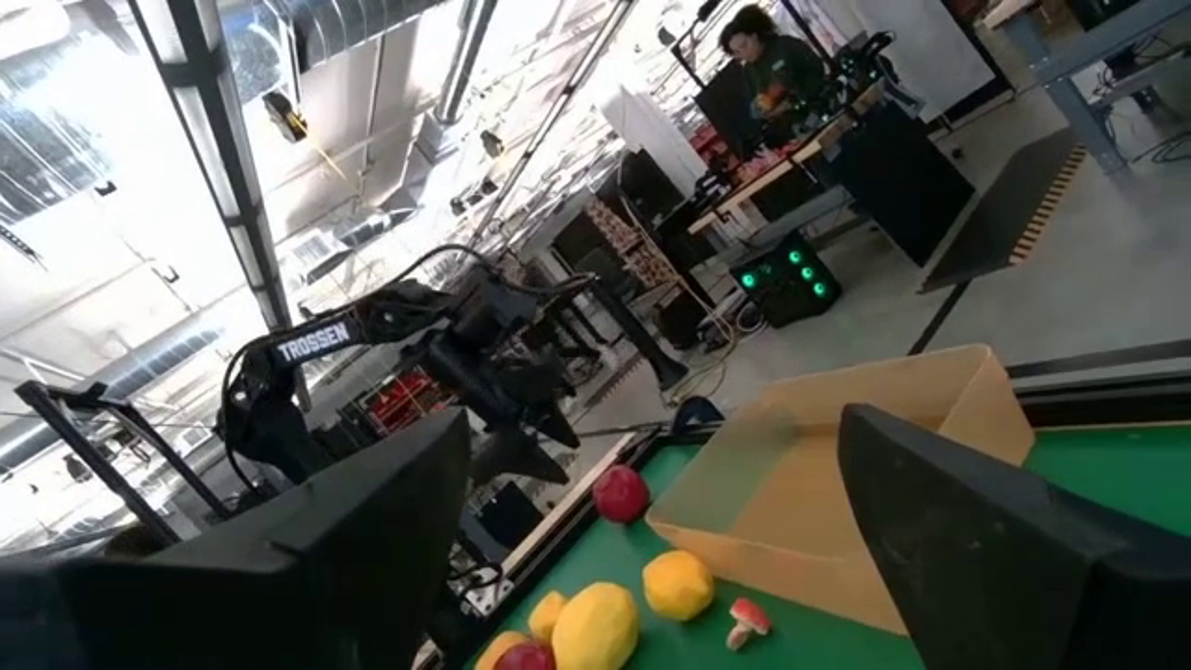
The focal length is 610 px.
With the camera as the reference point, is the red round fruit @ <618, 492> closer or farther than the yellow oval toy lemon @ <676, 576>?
farther

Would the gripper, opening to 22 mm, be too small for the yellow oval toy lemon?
yes

